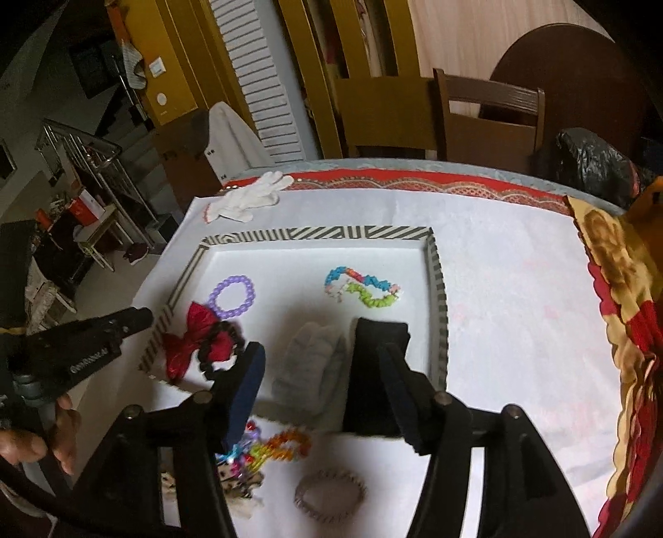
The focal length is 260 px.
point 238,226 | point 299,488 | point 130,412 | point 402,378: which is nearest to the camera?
point 130,412

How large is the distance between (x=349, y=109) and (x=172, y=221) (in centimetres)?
191.1

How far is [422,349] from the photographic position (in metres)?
0.226

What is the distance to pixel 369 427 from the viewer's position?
17.4 centimetres

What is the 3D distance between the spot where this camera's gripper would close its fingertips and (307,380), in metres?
0.078

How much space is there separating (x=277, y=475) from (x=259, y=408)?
2.84 inches

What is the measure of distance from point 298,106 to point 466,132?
0.696 metres

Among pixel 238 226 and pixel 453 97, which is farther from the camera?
pixel 453 97

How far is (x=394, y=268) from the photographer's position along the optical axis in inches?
11.50

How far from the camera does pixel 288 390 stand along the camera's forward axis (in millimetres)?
200

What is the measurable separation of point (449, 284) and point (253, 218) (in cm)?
33.3

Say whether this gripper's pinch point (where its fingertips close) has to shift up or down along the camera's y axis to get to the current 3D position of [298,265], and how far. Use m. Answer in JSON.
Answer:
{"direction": "up", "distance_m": 0.059}

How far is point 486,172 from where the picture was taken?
386 millimetres

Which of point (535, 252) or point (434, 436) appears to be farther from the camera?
point (535, 252)

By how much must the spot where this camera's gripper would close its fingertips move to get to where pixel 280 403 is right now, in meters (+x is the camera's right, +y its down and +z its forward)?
(-0.039, 0.081, 0.096)

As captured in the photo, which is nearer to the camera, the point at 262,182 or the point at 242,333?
the point at 242,333

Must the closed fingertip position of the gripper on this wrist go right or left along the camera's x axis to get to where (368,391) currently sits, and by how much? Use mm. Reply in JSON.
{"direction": "right", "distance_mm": 38}

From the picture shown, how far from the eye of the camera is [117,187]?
1.596 meters

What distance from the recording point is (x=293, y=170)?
51.9cm

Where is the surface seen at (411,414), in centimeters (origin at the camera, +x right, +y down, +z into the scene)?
(3.2, 4.5, 7.6)

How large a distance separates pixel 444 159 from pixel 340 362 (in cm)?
78.2

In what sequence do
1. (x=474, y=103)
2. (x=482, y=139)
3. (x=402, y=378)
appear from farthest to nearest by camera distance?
(x=474, y=103)
(x=482, y=139)
(x=402, y=378)

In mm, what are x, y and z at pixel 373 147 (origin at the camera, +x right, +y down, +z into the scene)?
(203, -522, 862)

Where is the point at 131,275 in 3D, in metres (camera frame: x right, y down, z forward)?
(-1.703, -0.074, 1.830)

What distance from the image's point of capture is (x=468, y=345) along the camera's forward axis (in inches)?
8.59

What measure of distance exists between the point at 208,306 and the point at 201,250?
9.5 centimetres

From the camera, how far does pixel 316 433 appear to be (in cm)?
20.1
